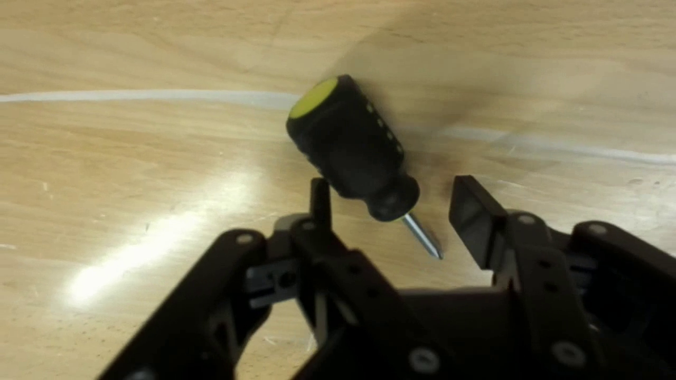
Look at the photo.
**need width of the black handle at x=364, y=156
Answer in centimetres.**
Edge to edge, the black handle at x=364, y=156 spans 3.3 cm.

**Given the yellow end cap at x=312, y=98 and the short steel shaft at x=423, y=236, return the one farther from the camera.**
Between the yellow end cap at x=312, y=98 and the short steel shaft at x=423, y=236, the greater distance from the camera belongs to the short steel shaft.

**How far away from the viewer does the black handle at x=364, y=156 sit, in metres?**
The black handle at x=364, y=156 lies at roughly 0.154 m from the camera.

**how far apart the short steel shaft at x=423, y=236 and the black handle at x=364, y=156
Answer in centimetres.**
In the real scene, the short steel shaft at x=423, y=236 and the black handle at x=364, y=156 are separated by 5.7 cm, point to point.

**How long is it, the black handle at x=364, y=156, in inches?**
The longest measurement of the black handle at x=364, y=156 is around 2.6 in.

